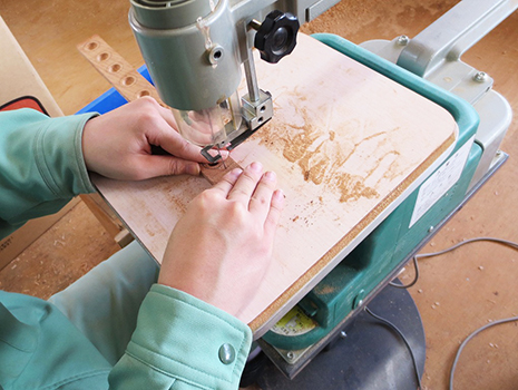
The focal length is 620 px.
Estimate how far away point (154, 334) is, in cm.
63.8
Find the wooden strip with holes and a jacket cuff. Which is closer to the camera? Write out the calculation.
Wooden strip with holes: at (135, 88), depth ≈ 90.8 cm
Jacket cuff: at (64, 155), depth ≈ 77.6 cm
Compare the depths: 77.6 < 90.8
Closer to the camera: jacket cuff
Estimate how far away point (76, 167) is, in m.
0.775
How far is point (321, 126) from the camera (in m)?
0.800
